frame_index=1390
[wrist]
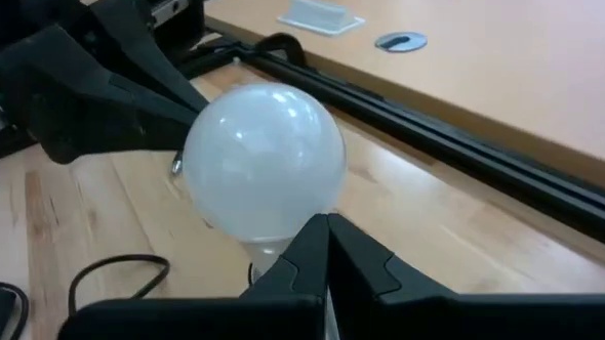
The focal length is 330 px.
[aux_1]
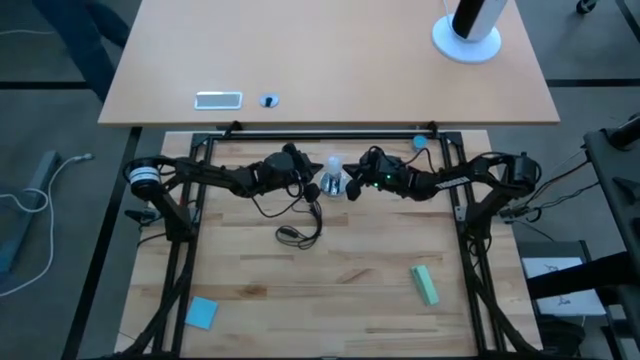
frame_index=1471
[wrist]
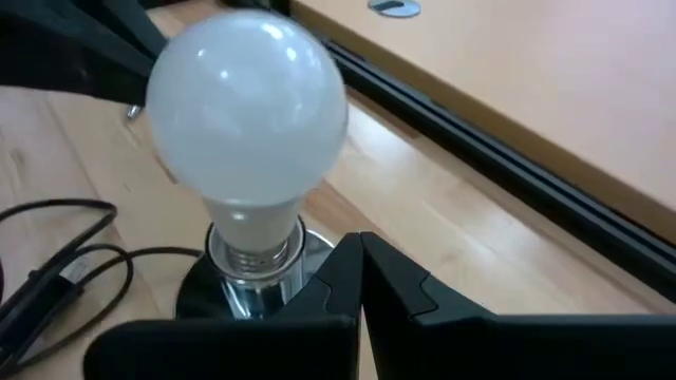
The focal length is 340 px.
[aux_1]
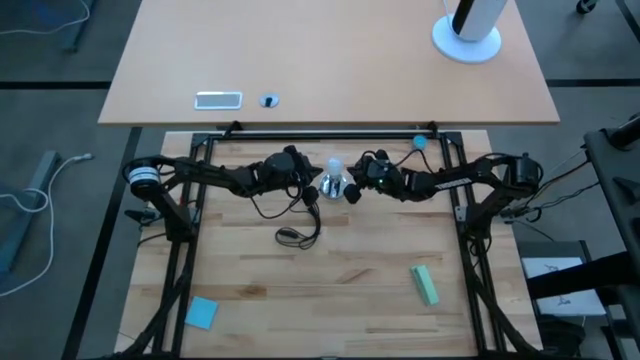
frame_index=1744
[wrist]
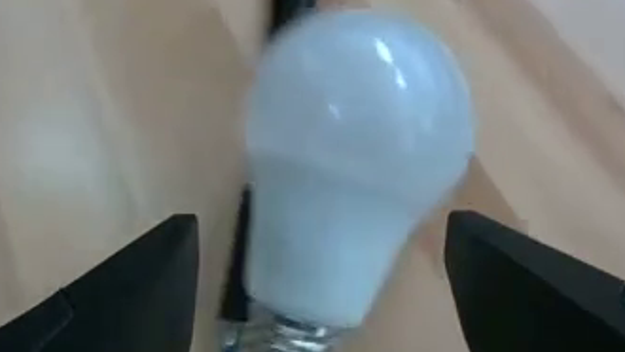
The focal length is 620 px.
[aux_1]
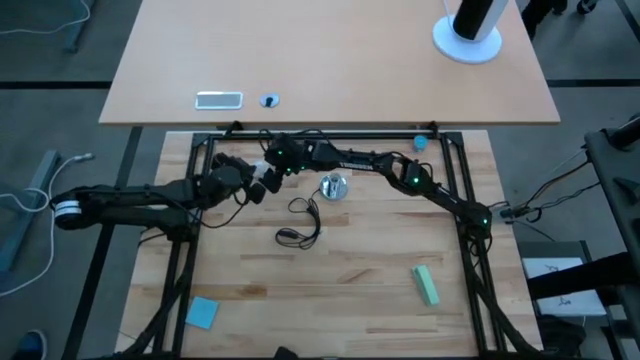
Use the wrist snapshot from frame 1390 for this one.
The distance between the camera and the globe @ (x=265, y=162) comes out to 10 centimeters.
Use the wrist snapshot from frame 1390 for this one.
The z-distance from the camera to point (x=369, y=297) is 6 centimeters.
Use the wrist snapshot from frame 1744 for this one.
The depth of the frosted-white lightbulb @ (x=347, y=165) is 14 centimeters.
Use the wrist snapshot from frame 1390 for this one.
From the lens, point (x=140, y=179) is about 35 centimeters away.
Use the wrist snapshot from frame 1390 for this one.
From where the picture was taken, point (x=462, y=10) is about 56 centimeters away.
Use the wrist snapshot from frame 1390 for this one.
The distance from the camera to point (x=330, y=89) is 40 centimeters.
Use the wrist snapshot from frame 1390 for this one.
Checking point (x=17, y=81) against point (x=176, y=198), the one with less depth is point (x=17, y=81).
